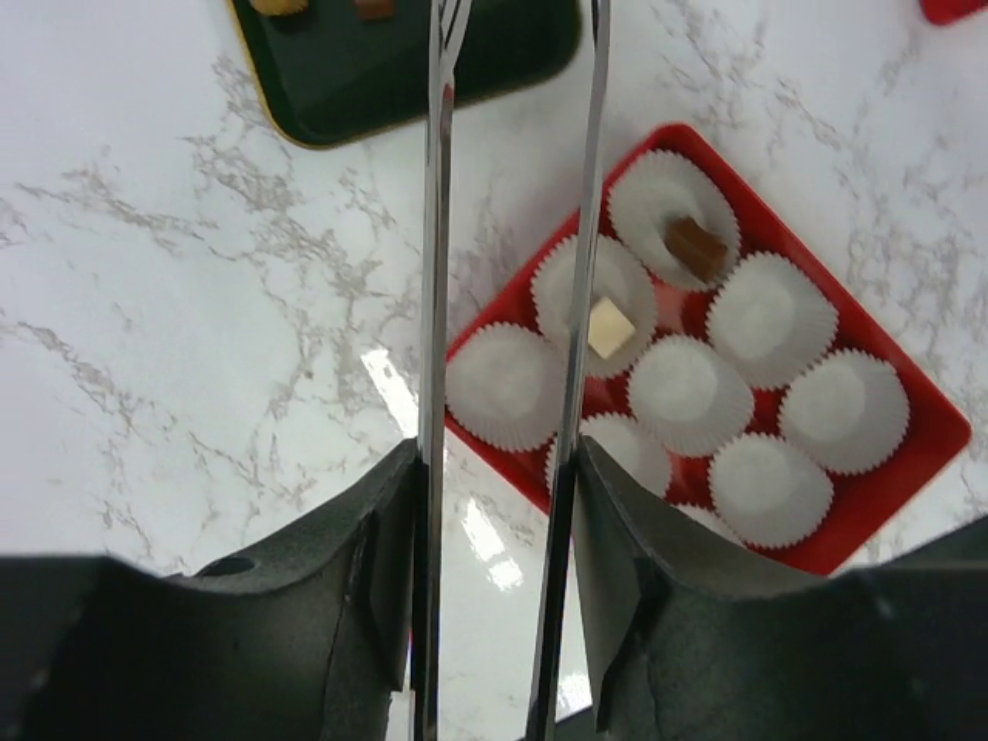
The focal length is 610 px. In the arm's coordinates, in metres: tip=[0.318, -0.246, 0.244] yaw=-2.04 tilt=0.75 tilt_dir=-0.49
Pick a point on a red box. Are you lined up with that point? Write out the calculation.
Red box: pixel (866, 500)
Where the gripper would land if it went straight down: (494, 360)
Gap right in the picture ≈ 0.222 m
Gap up in the picture ≈ -0.085 m
Picture right, in the arm's axes = (cos(yaw), sin(yaw)) = (cos(-2.04), sin(-2.04)) = (-0.452, -0.892)
Picture up, in the arm's axes = (-sin(yaw), cos(yaw)) = (0.892, -0.452)
Move = gap right × picture right + gap up × picture up = 0.222 × (-0.452, -0.892) + (-0.085) × (0.892, -0.452) = (-0.176, -0.160) m
Goal = tip + move = (0.318, -0.246) + (-0.176, -0.160) = (0.142, -0.406) m
Distance to move = √((-0.176)² + (-0.160)²) = 0.238 m
Lined up (within 0.02 m)? 0.238 ≥ 0.02, so no
